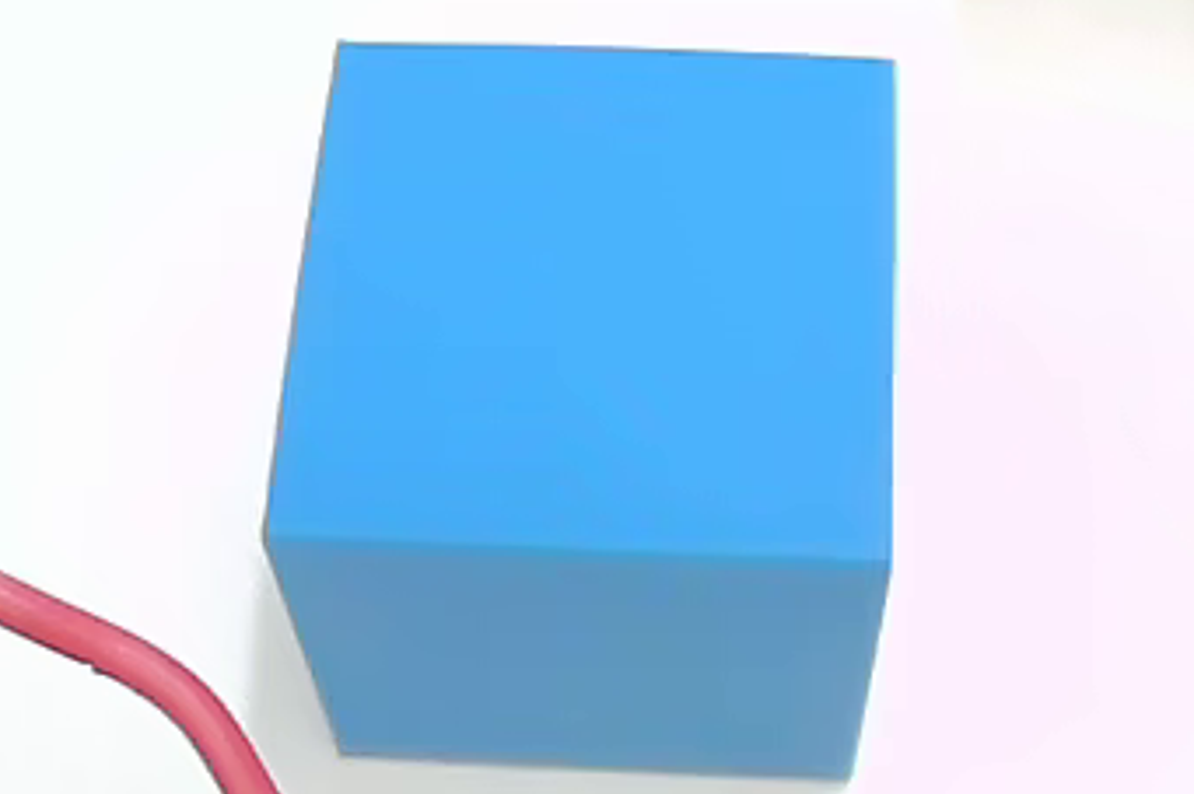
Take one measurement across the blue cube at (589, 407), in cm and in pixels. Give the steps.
Physical size ≈ 5.2 cm
Opposite edges: (286, 395), (891, 420)
Size in the image = √((891 - 286)² + (420 - 395)²) = 606 px
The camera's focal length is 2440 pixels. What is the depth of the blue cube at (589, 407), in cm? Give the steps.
Distance = focal length × physical size / size in the image = 2440 × 5.2 / 606 = 20.9 cm
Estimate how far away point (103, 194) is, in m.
0.28
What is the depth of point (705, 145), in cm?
21.8
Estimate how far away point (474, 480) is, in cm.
20.2
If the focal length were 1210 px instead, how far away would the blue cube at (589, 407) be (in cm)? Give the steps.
Distance = focal length × physical size / size in the image = 1210 × 5.2 / 606 = 10.4 cm
